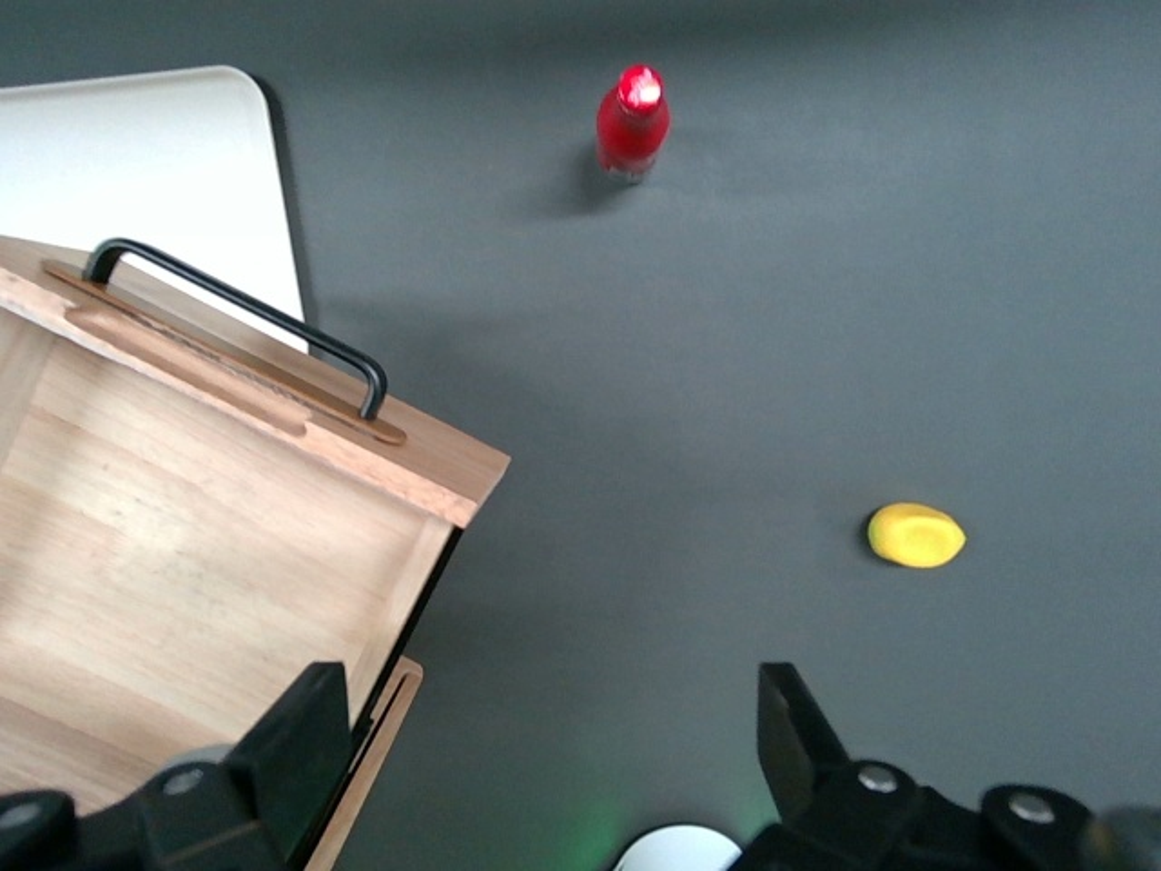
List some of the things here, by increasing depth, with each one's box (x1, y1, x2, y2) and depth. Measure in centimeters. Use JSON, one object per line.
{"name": "red bottle", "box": [597, 65, 669, 183], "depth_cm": 44.3}
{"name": "wooden drawer", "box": [0, 238, 508, 811], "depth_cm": 45.0}
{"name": "white tray", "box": [0, 67, 303, 319], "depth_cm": 60.7}
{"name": "yellow lemon", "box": [867, 503, 967, 568], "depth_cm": 62.1}

